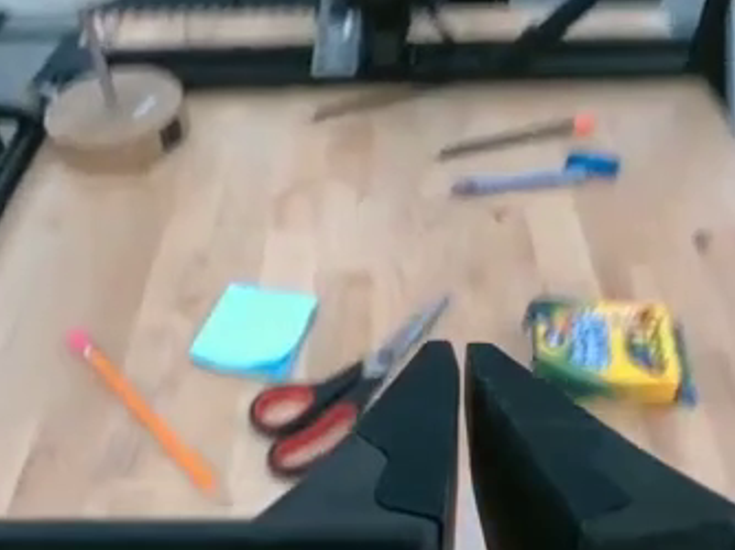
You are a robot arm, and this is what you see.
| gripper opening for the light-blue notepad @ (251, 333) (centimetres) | 7.8 |
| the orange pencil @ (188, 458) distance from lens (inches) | 18.7 |
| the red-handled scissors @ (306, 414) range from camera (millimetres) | 493 |
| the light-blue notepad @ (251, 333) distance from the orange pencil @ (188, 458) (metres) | 0.108 |
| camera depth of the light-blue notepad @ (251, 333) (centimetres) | 54.7 |
